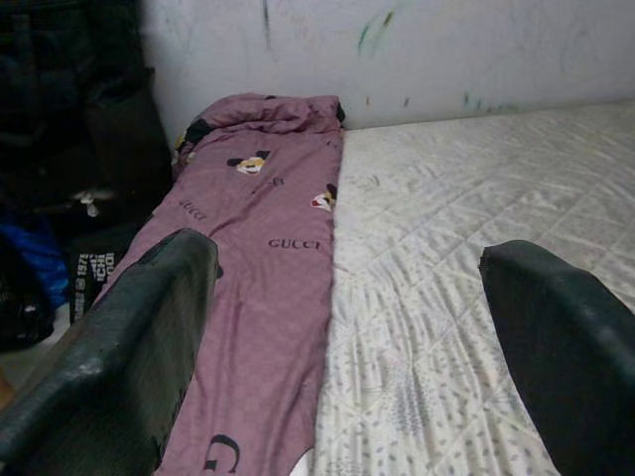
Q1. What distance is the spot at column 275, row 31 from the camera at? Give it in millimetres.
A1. 1174 millimetres.

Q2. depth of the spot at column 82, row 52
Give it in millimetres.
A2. 877 millimetres.

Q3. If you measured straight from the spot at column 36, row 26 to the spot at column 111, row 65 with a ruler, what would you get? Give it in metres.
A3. 0.147 metres.

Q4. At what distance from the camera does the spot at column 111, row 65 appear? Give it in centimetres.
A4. 93.0 centimetres.

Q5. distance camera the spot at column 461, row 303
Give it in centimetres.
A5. 60.0 centimetres.

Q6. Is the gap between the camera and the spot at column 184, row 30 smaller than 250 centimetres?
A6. Yes.

